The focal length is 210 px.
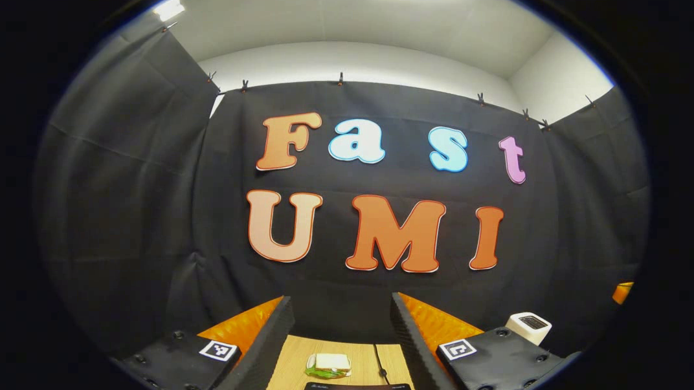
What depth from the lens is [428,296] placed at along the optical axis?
630 millimetres

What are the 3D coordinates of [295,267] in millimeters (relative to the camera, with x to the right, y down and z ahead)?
(-189, 304, 704)

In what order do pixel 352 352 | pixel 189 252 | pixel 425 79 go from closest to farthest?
pixel 352 352 → pixel 189 252 → pixel 425 79

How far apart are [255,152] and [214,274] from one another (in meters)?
0.653

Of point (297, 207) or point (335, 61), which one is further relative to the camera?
point (335, 61)

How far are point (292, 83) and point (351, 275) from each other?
118.0cm

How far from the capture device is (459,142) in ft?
2.575

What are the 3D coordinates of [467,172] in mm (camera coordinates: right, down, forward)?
(482, -108, 727)

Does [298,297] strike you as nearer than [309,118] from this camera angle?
Yes

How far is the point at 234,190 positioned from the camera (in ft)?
2.725

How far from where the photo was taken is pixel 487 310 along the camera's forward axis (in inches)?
21.79

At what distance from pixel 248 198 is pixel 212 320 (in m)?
0.673

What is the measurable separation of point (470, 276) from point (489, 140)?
67.3cm

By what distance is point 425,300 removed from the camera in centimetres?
62.7

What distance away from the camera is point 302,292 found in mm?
679

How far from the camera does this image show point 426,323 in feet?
0.295

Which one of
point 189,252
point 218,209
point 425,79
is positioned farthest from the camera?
point 425,79

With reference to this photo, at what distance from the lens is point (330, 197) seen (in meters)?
0.759

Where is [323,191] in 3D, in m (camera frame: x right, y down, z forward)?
(-0.089, -0.017, 0.774)

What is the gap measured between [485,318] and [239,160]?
135.6 cm

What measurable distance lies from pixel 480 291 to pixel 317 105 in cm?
120.0

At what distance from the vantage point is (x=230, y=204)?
2.687 feet

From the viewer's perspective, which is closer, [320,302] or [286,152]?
[320,302]
